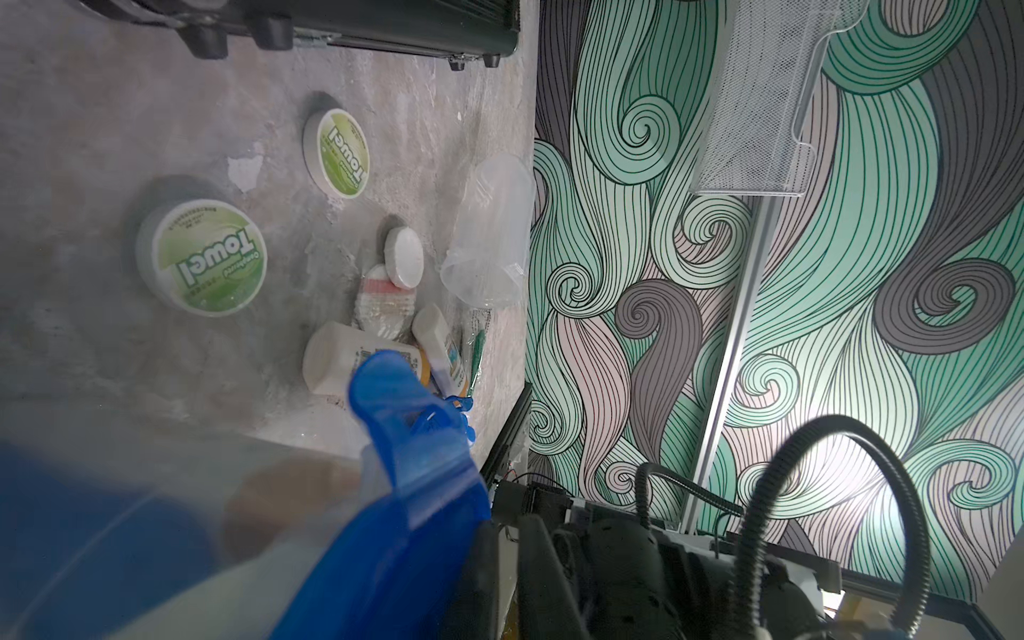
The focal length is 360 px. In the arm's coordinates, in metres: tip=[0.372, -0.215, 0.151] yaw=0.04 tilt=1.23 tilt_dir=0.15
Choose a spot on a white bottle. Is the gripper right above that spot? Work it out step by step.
White bottle: at (432, 332)
Going straight down, the gripper lands at: (149, 415)
Error right in the image ≈ 0.187 m
Error up in the image ≈ -0.034 m, ignoring height (the point only appears above the landing spot because of the viewpoint)
Image right, in the arm's axes = (cos(yaw), sin(yaw)) = (cos(0.04), sin(0.04)) = (0.999, 0.040)
Image up, in the arm's axes = (-sin(yaw), cos(yaw)) = (-0.040, 0.999)
Move = error right * image right + error up * image up = 0.187 * (0.999, 0.040) + (-0.034) * (-0.040, 0.999) = (0.188, -0.026) m
Goal = tip + move = (0.372, -0.215) + (0.188, -0.026) = (0.560, -0.241) m
Distance to move = sqrt(0.188^2 + (-0.026)^2) = 0.190 m
Lined up (within 0.02 m)? 0.190 >= 0.02, so no
